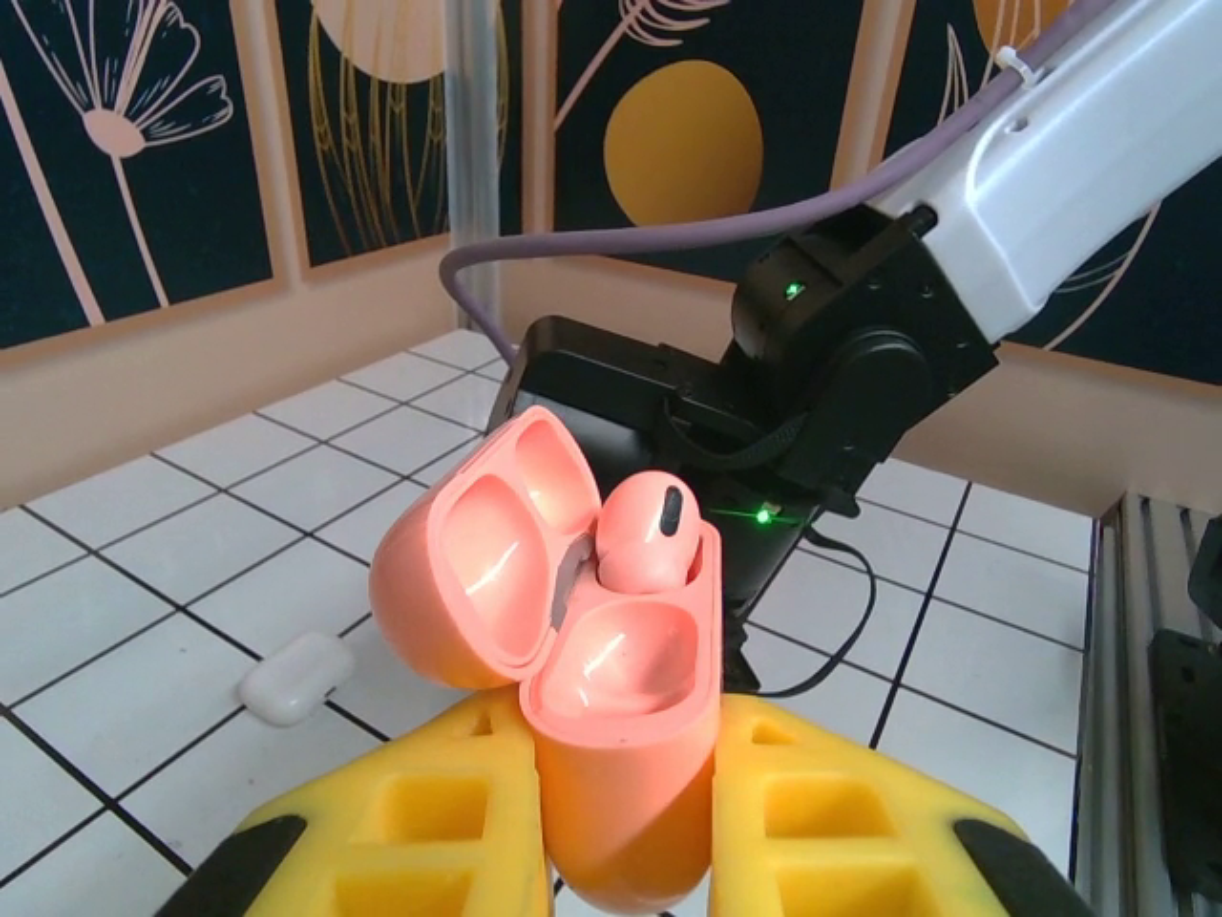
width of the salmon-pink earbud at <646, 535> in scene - 15 mm
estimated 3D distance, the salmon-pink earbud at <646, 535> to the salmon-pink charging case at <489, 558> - 24 mm
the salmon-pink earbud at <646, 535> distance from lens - 104 mm
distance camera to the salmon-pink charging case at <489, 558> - 89 mm
